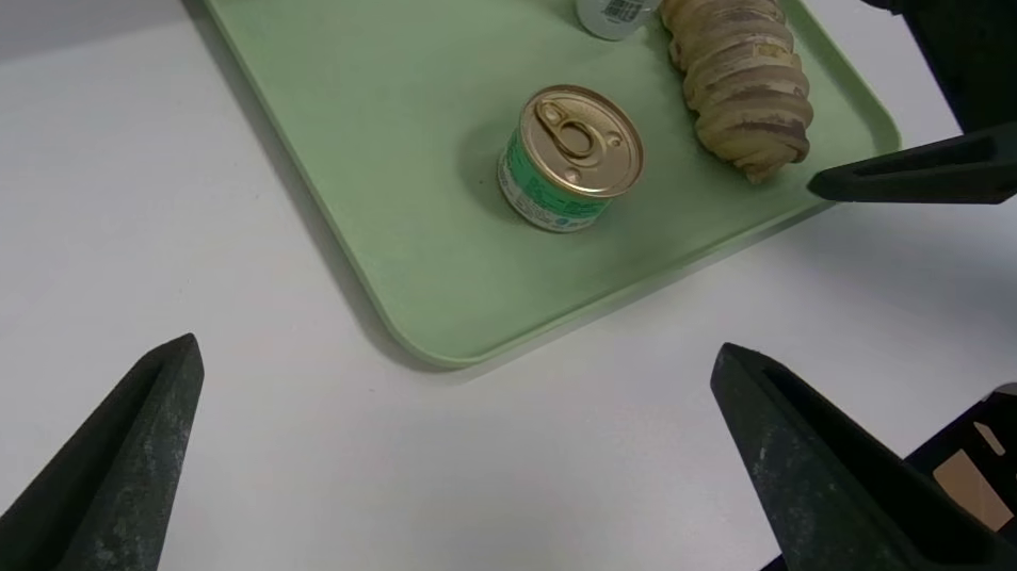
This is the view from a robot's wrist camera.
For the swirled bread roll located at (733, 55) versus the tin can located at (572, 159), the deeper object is the swirled bread roll.
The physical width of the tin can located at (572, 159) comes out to 72 millimeters.
